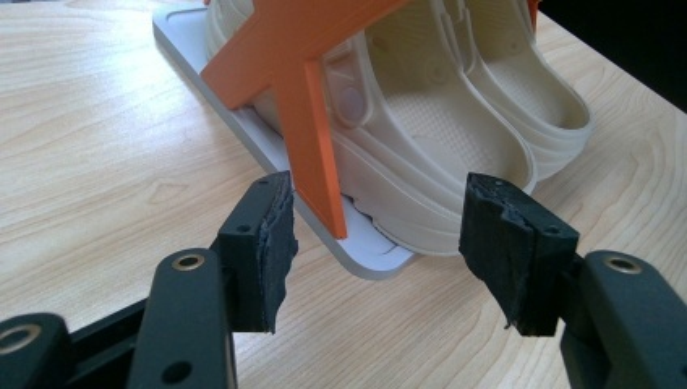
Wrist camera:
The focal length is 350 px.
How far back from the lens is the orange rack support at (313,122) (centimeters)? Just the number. 15.8
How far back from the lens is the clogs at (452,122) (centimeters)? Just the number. 21.4
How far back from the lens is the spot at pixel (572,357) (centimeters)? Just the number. 6.9
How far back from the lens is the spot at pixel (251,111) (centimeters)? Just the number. 22.4
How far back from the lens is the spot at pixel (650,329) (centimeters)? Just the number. 5.3
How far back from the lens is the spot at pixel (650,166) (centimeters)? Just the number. 35.2
